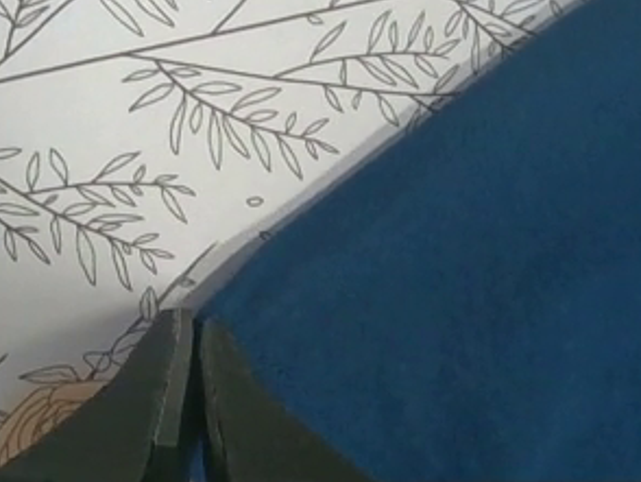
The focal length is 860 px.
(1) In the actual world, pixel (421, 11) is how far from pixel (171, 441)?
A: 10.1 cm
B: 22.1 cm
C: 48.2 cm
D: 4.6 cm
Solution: A
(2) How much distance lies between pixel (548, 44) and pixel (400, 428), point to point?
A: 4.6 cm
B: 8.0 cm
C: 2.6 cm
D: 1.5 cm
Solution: B
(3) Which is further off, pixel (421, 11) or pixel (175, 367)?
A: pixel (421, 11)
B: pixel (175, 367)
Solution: A
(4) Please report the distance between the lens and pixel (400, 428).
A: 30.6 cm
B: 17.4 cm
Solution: B
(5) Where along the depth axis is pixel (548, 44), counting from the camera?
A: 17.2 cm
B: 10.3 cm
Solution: A
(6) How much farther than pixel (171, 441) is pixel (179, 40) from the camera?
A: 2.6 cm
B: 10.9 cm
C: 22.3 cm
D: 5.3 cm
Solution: D
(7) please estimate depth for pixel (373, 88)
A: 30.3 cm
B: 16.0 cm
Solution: B
